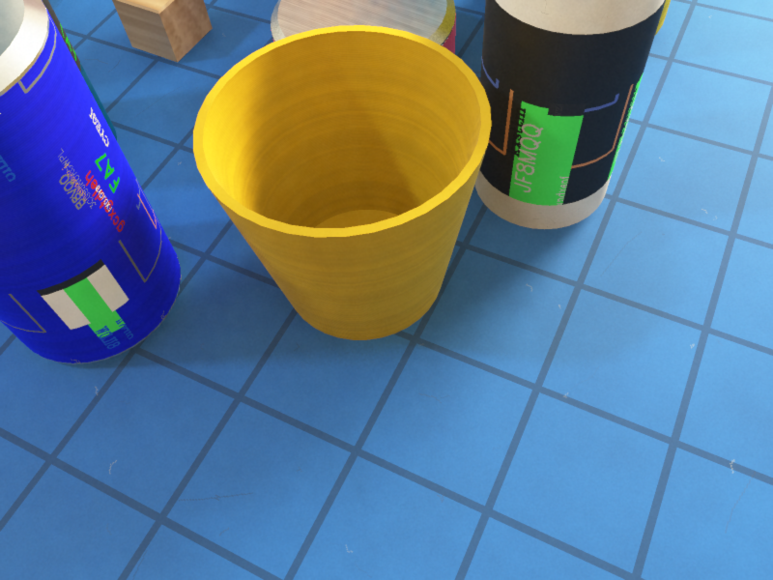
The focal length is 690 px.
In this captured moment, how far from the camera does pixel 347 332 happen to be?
252mm

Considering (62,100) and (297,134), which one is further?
(297,134)

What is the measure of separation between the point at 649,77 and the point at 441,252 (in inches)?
6.87

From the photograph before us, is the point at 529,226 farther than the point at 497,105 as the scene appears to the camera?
Yes

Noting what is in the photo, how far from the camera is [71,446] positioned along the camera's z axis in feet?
0.80

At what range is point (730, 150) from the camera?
0.30 metres

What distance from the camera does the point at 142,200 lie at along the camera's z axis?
0.788ft

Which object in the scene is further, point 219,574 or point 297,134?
point 297,134

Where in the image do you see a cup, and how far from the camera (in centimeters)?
(345,166), 27.2 centimeters

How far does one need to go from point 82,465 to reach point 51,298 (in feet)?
0.20

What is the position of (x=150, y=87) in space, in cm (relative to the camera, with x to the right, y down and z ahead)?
(-11.8, -10.1, 34.5)

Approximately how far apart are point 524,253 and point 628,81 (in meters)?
0.08

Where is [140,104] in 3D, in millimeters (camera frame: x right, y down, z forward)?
(-120, -91, 339)

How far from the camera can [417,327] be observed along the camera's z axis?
0.26 meters

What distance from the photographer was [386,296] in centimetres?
22.6

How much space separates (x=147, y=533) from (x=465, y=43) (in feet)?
0.87

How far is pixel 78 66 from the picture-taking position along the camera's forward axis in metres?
0.29

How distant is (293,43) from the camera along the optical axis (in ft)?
0.76
